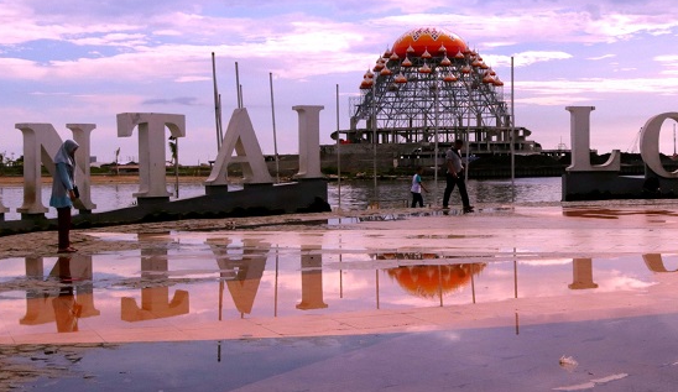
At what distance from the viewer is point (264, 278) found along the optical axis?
10694 mm

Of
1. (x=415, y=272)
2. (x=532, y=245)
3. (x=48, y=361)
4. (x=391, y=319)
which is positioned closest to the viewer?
(x=48, y=361)

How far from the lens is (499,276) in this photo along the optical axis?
34.0 feet

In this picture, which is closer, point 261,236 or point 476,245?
point 476,245

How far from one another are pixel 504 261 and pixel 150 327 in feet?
16.6

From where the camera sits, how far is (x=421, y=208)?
25.9m

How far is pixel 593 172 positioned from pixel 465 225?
35.2 feet

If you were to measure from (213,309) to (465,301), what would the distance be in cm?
209

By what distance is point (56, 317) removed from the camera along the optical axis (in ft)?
27.8

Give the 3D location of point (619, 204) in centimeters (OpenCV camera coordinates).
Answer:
(687, 22, 2501)

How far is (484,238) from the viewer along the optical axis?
15129 millimetres

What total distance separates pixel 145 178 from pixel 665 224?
11184 millimetres

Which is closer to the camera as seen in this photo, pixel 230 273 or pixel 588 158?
pixel 230 273

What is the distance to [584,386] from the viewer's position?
5.53 metres

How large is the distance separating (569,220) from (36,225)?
395 inches

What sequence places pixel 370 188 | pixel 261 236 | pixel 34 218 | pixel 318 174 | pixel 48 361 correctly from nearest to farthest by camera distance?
pixel 48 361
pixel 261 236
pixel 34 218
pixel 318 174
pixel 370 188

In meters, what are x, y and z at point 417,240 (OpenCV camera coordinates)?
(1.15, 0.65, 15.08)

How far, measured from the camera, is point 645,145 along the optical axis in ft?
87.5

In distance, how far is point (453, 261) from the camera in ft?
38.8

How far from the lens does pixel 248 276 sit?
10.9 metres

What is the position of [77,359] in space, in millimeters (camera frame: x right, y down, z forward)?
(-1624, 1015, 6694)

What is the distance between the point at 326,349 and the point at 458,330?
1.04 m
